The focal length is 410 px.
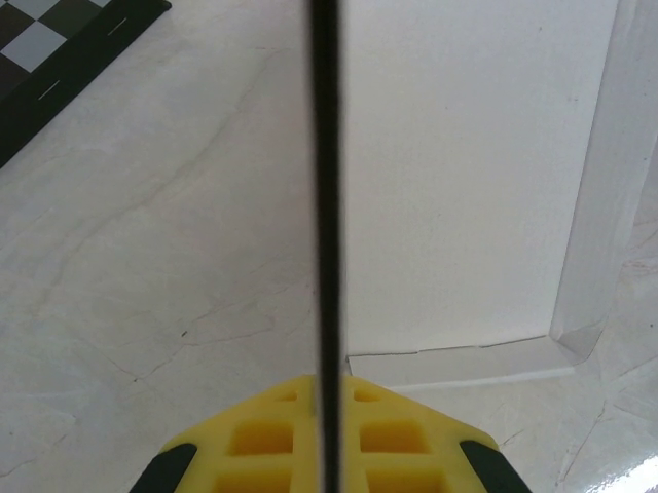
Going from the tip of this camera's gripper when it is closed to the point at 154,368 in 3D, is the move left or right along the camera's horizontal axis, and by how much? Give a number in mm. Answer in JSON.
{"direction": "left", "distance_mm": 113}

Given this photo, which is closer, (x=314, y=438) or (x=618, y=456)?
(x=314, y=438)

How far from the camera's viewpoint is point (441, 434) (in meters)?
0.07

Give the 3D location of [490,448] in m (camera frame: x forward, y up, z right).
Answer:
(0.062, -0.031, 0.026)

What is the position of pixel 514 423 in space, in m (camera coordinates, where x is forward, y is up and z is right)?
(0.238, -0.105, 0.114)

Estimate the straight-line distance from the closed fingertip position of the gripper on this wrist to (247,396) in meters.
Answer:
0.18

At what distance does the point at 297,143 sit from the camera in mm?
317

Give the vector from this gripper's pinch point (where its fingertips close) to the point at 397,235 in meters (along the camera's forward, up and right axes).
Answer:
(0.129, 0.042, 0.040)

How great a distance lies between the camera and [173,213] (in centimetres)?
30.5

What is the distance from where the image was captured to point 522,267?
0.24m

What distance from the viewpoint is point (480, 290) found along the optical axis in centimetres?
24.0

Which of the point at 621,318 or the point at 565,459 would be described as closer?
the point at 565,459

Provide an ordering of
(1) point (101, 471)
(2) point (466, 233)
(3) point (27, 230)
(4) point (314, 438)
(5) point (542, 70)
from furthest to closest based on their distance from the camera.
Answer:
1. (3) point (27, 230)
2. (1) point (101, 471)
3. (2) point (466, 233)
4. (5) point (542, 70)
5. (4) point (314, 438)

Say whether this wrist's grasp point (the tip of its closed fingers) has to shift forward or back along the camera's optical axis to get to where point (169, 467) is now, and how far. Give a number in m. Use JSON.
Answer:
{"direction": "back", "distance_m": 0.035}

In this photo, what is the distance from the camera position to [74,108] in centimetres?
34.7

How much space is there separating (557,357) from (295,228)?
0.19 meters

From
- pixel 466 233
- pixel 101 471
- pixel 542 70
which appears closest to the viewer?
pixel 542 70

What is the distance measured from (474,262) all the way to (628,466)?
14.3 cm

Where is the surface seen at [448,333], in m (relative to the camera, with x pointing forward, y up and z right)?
(0.250, -0.053, 0.078)

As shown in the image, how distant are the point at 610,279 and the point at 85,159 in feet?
1.30

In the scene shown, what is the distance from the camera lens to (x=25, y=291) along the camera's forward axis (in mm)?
293

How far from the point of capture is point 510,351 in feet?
0.83

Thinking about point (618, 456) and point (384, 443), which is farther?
point (618, 456)

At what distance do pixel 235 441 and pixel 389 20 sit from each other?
0.569 ft

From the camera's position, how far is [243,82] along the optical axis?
34.2cm

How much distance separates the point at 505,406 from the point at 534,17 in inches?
8.25

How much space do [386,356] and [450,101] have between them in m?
0.15
